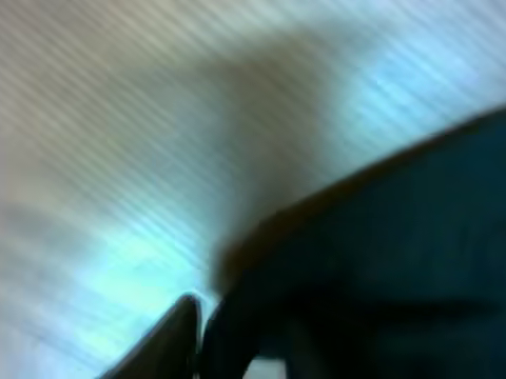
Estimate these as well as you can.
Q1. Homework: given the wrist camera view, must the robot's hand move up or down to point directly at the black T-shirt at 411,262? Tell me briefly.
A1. Up, toward the black T-shirt at 411,262.

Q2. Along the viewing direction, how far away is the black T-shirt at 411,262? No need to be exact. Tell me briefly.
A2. I'd estimate 9 centimetres.

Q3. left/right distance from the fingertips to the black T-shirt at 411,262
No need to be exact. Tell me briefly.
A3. From here, 5 centimetres to the right.

